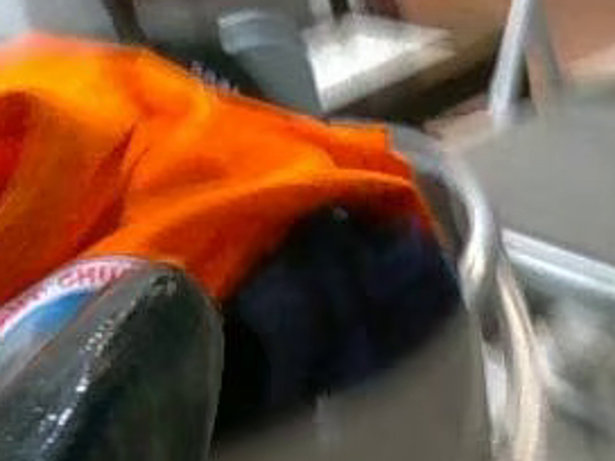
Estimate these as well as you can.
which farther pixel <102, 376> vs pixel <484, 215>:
pixel <484, 215>
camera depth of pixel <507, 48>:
101.5 centimeters
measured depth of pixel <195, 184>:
33.0 centimeters
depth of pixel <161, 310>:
9.2 centimeters
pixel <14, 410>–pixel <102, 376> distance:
0.7 centimeters
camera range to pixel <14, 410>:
7.5 centimeters
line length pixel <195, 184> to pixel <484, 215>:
16.9 centimeters
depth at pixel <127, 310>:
9.0 centimeters
